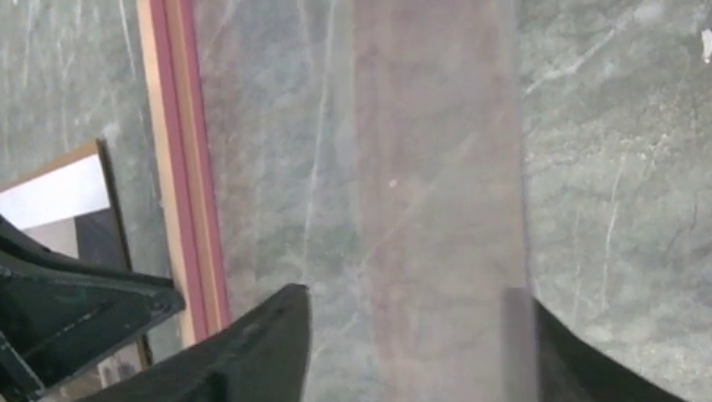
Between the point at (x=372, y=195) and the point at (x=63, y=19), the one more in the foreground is the point at (x=372, y=195).
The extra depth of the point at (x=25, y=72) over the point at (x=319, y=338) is 0.240 meters.
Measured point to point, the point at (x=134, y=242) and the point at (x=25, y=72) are 0.204 meters apart.
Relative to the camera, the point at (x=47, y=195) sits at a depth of 0.542 meters.
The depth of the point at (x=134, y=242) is 0.451 meters.
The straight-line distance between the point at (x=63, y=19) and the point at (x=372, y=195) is 0.324 meters.
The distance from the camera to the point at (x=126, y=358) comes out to 0.483 meters.
